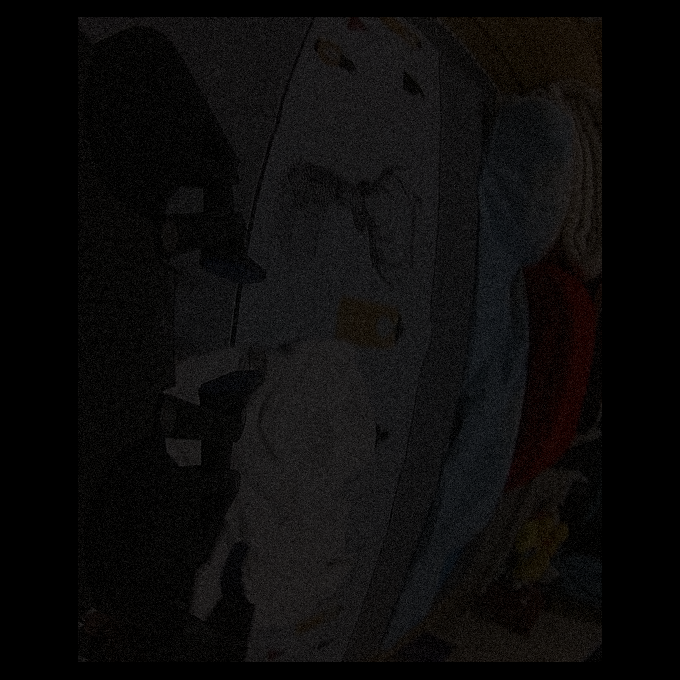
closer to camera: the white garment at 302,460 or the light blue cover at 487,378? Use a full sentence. Of the white garment at 302,460 and the light blue cover at 487,378, the one in front from the camera's view is the white garment.
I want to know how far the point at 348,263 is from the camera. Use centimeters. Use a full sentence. The depth of the point at 348,263 is 37.3 cm.
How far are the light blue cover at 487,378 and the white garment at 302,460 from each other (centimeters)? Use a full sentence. From the light blue cover at 487,378 to the white garment at 302,460 it is 43.9 cm.
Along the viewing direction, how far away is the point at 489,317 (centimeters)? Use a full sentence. Measured from the camera, the point at 489,317 is 61.8 cm away.
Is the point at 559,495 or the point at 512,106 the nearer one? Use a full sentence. In the comparison between the point at 559,495 and the point at 512,106, the closer to the camera is the point at 512,106.
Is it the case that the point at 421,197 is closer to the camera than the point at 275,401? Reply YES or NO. NO.
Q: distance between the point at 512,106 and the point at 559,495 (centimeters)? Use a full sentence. distance from the point at 512,106 to the point at 559,495 is roughly 205.4 cm
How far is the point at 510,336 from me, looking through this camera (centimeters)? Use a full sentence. The estimated depth of the point at 510,336 from the camera is 61.9 cm.
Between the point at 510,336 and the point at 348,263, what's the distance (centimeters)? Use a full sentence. The direct distance between the point at 510,336 and the point at 348,263 works out to 45.7 cm.
